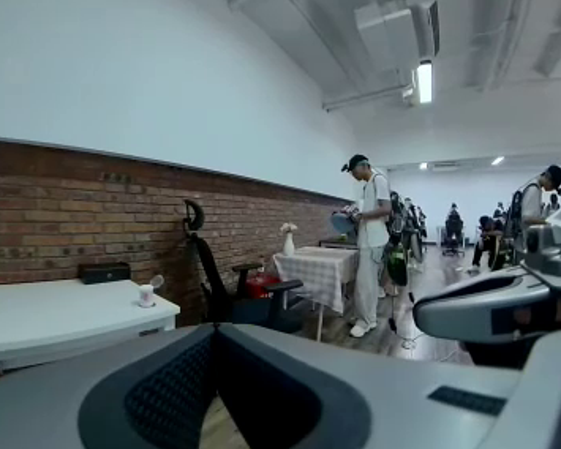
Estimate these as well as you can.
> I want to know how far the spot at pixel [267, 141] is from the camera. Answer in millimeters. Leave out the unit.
2149
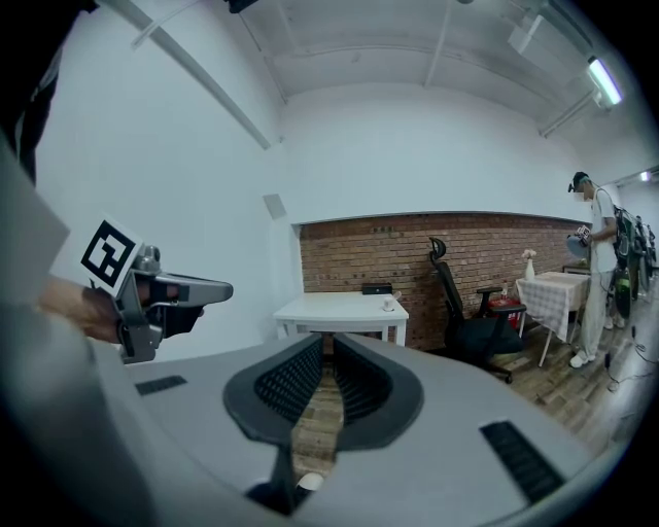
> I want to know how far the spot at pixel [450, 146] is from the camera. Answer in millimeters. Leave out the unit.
1075
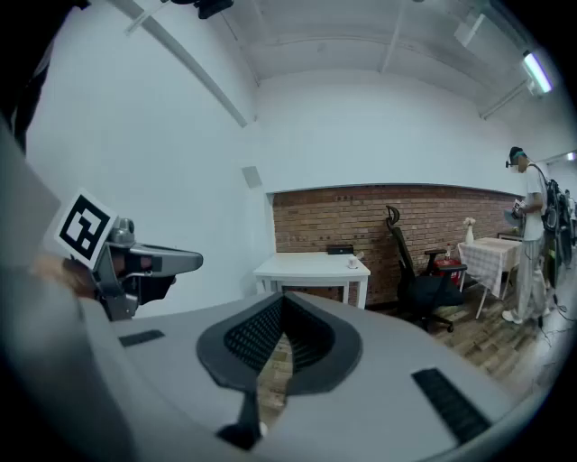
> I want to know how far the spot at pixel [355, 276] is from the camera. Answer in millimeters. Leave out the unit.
819
